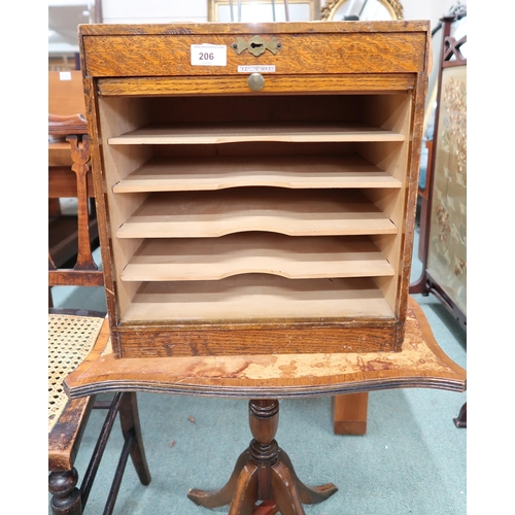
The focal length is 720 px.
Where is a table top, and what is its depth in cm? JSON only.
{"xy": [275, 372], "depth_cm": 85.2}
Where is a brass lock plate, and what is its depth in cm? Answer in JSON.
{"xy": [256, 45], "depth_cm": 76.6}
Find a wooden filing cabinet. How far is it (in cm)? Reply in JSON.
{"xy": [255, 181], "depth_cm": 83.9}
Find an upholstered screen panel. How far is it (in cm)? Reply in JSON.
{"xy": [450, 190], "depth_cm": 164.9}
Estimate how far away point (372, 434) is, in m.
1.39
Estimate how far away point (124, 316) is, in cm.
88.4
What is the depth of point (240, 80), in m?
0.78
